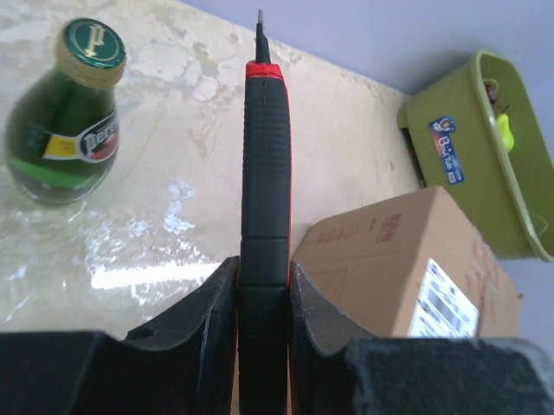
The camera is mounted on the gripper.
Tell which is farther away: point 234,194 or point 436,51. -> Point 436,51
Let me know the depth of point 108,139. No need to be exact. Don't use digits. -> Twenty-one centimetres
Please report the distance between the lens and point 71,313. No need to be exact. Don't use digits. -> Twenty-eight centimetres
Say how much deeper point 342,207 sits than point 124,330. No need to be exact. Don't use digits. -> Twenty-two centimetres
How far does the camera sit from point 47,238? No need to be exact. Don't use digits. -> Twenty-eight centimetres
